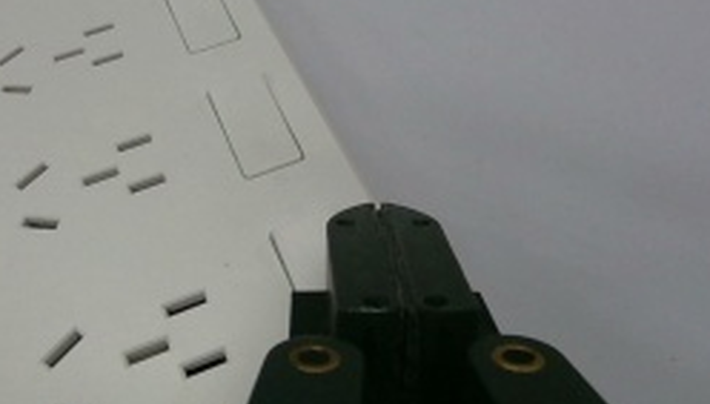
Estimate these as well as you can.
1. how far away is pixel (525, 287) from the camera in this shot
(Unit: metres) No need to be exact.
0.14 metres
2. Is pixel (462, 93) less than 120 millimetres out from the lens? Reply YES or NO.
NO
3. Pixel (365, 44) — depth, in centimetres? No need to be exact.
19 centimetres
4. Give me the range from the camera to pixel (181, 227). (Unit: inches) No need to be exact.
5 inches
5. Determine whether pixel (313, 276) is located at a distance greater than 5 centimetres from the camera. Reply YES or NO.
YES
